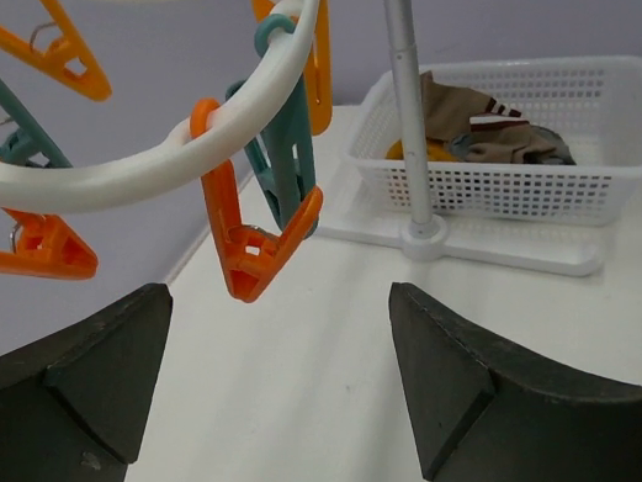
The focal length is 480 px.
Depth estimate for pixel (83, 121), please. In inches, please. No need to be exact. 20 inches
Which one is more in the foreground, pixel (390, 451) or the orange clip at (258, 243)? the orange clip at (258, 243)
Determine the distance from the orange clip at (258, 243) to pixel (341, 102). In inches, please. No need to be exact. 35 inches
